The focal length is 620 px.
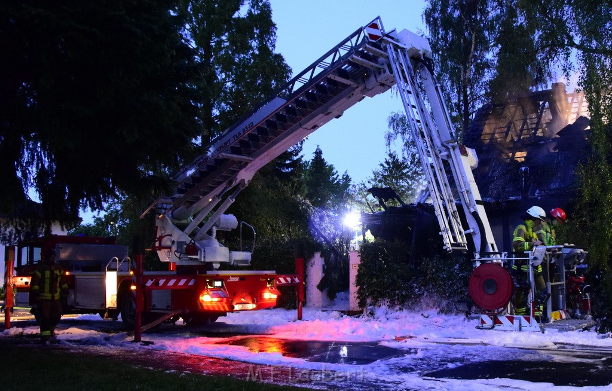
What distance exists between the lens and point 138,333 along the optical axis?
36.4 feet

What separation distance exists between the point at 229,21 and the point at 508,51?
1202 cm

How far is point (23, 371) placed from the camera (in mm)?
7582

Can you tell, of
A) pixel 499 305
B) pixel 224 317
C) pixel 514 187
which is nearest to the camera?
pixel 499 305

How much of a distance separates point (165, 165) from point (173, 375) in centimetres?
330

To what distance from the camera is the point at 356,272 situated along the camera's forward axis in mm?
15906

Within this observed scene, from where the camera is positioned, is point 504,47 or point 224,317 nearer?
point 224,317

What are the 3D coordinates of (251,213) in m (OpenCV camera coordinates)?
(-2.20, 0.74, 25.41)

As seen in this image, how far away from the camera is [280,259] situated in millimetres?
17609

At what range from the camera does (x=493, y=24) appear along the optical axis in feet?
82.7

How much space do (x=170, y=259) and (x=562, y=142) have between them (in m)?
13.2

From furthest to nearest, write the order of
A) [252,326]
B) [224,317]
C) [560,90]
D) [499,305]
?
1. [560,90]
2. [224,317]
3. [252,326]
4. [499,305]

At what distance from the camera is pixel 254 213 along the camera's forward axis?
2455 cm

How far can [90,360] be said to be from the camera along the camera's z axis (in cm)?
845

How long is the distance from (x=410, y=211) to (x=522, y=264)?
971cm

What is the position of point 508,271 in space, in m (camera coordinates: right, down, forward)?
(2.87, 1.08, 8.85)

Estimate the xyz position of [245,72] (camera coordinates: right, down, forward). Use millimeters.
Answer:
(-2502, -5115, 26016)

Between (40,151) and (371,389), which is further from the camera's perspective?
(40,151)

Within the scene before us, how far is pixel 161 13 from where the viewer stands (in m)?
8.78

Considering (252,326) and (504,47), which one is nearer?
(252,326)

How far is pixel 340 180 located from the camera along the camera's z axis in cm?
6850

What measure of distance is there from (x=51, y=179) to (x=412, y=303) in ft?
28.7

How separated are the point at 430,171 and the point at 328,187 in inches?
1802
